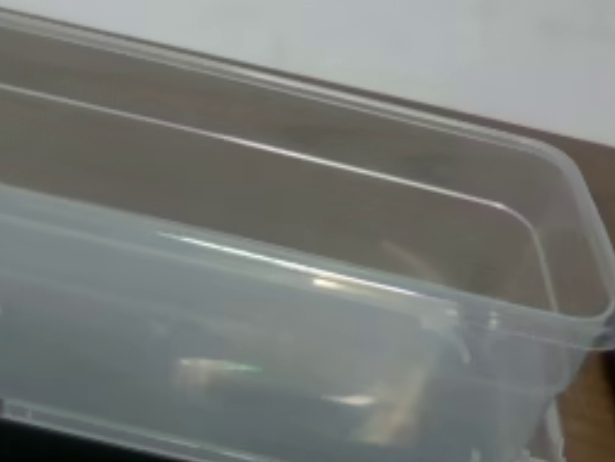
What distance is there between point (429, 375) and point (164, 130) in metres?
0.167

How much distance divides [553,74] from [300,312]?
41.3 cm

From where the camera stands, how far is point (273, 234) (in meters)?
0.373

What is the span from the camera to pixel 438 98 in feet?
2.000

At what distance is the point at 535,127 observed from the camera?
61.5 centimetres

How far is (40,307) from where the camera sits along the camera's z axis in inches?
10.55

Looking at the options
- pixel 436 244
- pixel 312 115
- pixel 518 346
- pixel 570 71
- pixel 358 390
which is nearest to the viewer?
pixel 518 346

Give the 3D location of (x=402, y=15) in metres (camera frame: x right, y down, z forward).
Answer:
(0.070, -0.159, 0.577)

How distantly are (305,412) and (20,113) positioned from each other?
0.625ft

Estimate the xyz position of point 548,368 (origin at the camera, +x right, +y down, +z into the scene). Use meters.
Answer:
(0.078, 0.044, 0.258)

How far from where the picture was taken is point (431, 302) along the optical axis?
0.243 m

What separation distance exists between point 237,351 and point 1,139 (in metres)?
0.174

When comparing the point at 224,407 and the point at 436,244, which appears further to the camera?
the point at 436,244

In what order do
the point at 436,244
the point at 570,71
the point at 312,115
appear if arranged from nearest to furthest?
the point at 312,115, the point at 436,244, the point at 570,71

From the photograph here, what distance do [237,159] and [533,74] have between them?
0.322 meters

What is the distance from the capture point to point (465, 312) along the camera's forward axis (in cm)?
24.4

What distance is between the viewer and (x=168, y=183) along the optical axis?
14.47 inches

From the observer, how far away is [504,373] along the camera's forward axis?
0.260m

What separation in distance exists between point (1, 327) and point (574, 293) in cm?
20.1

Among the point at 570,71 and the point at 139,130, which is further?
the point at 570,71

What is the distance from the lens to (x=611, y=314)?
0.246m

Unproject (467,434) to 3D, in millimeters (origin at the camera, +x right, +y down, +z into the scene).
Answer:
(57, 72, 282)

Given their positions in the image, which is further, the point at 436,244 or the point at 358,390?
the point at 436,244
